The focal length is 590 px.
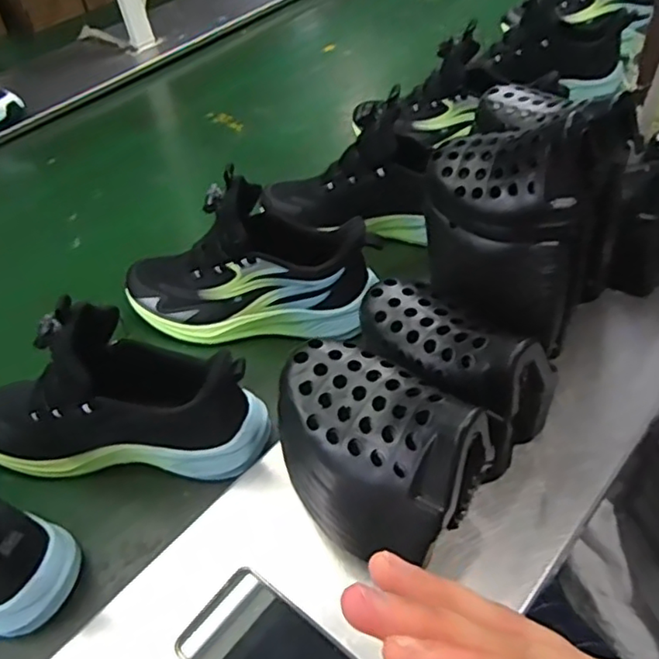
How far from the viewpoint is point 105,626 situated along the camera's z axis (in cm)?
49.2

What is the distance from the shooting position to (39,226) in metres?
0.834

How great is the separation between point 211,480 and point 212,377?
114mm

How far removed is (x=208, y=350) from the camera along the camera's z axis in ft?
2.134

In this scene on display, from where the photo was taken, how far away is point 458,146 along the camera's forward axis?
474 millimetres

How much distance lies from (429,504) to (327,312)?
0.268m

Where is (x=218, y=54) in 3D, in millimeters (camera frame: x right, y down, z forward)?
(-218, -538, 1160)

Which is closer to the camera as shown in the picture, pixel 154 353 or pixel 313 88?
pixel 154 353

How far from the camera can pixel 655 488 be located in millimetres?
835

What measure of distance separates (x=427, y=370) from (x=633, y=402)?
0.218m

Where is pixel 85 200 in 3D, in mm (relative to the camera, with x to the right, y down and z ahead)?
(-354, -187, 861)

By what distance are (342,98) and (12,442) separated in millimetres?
728

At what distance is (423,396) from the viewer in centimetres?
38.7

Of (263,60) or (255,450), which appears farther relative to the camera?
(263,60)

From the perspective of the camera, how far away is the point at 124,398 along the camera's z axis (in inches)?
18.38

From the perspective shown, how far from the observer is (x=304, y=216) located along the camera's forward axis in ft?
2.382

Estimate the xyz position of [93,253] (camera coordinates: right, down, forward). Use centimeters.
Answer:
(-30.5, -9.8, 76.6)

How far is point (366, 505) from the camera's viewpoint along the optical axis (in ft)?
1.332

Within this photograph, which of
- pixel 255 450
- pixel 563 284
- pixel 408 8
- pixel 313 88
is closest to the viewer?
pixel 563 284

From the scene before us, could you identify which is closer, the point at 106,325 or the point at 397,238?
the point at 106,325

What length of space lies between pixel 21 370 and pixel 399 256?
449 millimetres

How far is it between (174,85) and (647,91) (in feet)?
2.770

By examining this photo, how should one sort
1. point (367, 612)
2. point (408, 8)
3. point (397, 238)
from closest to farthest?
point (367, 612) < point (397, 238) < point (408, 8)
